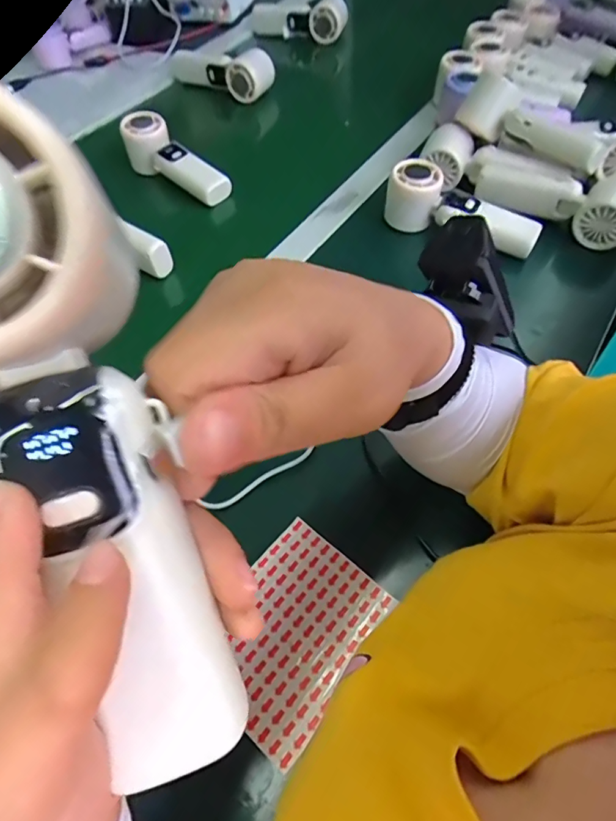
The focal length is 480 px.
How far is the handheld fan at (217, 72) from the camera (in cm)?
77.4
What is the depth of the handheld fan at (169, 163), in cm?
60.9
